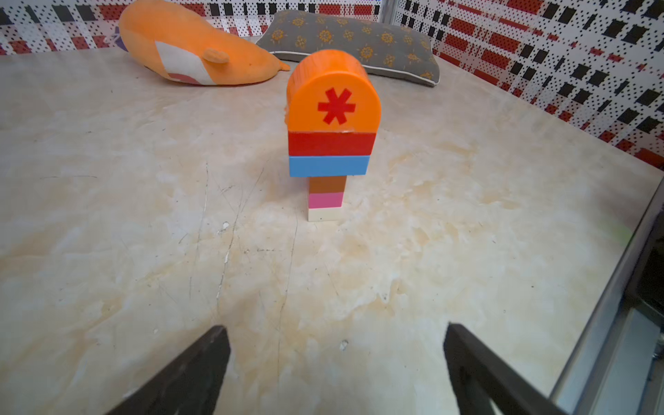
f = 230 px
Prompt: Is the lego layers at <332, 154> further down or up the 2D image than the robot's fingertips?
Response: Up.

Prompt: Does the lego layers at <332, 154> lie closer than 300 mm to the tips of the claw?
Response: Yep.

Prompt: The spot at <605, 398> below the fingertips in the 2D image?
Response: Yep.

